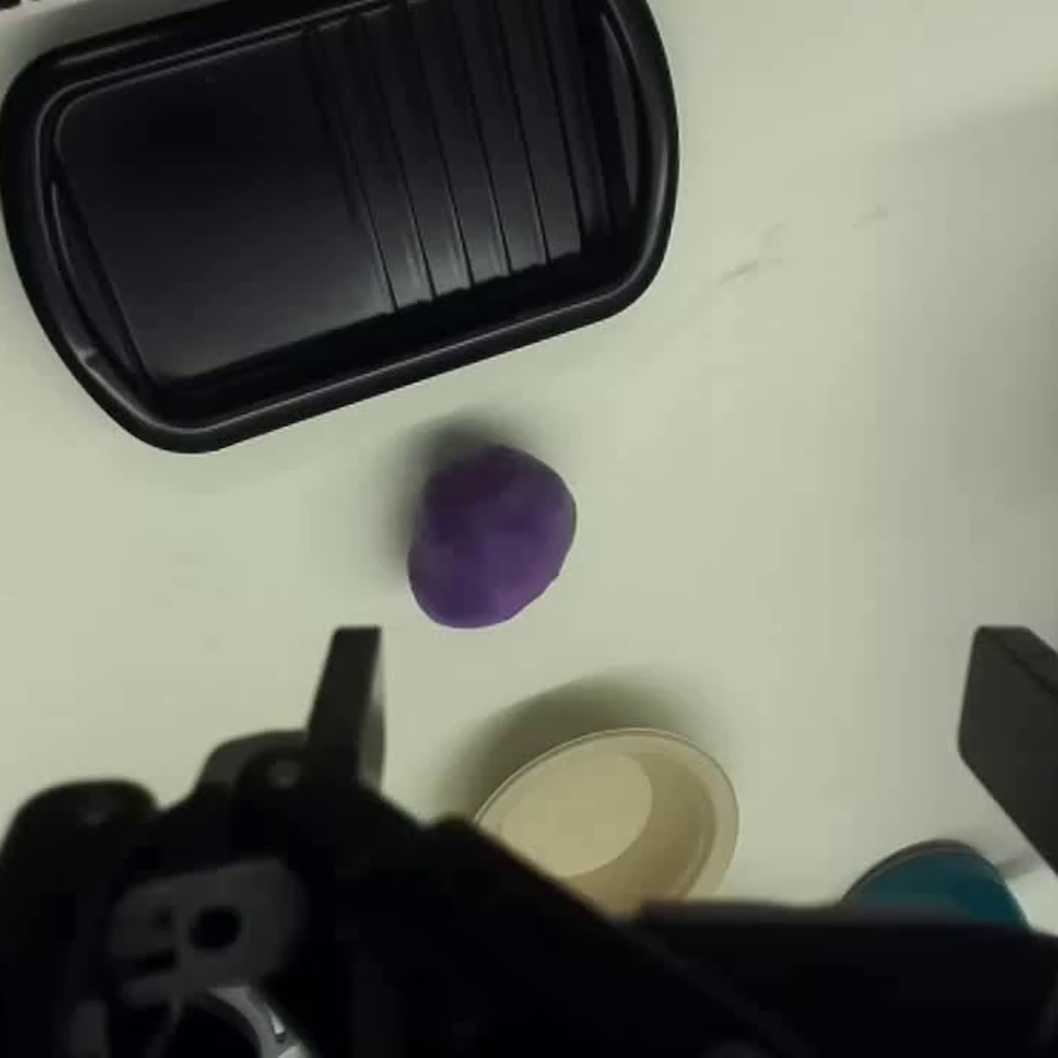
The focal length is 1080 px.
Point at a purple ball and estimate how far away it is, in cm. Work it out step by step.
Pixel: (494, 531)
Endpoints: (470, 627), (514, 450)
Span in pixels = √((514 − 470)² + (627 − 450)²) = 182 px
Real span ≈ 7.7 cm
Depth = focal length × real span ÷ span in pixels = 1080 × 7.7 ÷ 182 = 45.7 cm
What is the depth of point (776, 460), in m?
0.541
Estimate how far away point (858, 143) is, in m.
0.478
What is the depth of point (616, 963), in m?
0.081
